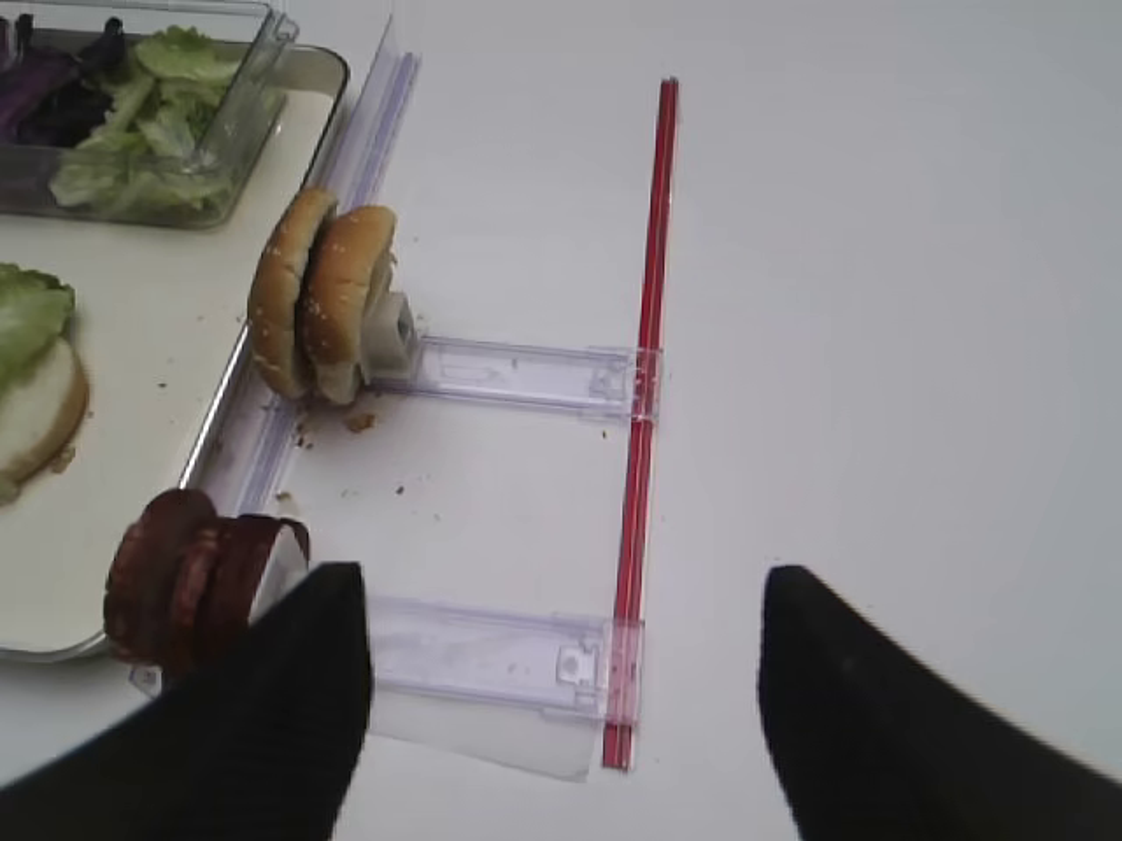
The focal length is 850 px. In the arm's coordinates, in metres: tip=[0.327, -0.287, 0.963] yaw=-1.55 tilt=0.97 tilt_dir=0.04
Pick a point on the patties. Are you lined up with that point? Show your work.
Patties: pixel (184, 570)
Where the gripper would land if lowered vertically: (576, 834)
Offset right in the picture ≈ -0.131 m
Offset up in the picture ≈ 0.074 m
Picture right, in the arm's axes = (cos(yaw), sin(yaw)) = (cos(-1.55), sin(-1.55)) = (0.021, -1.000)
Picture up, in the arm's axes = (-sin(yaw), cos(yaw)) = (1.000, 0.021)
Move = offset right × picture right + offset up × picture up = -0.131 × (0.021, -1.000) + 0.074 × (1.000, 0.021) = (0.071, 0.133) m
Target = tip + move = (0.327, -0.287) + (0.071, 0.133) = (0.398, -0.154) m
Length of the move = √(0.071² + 0.133²) = 0.151 m
Lined up (within 0.02 m)? 0.151 ≥ 0.02, so no
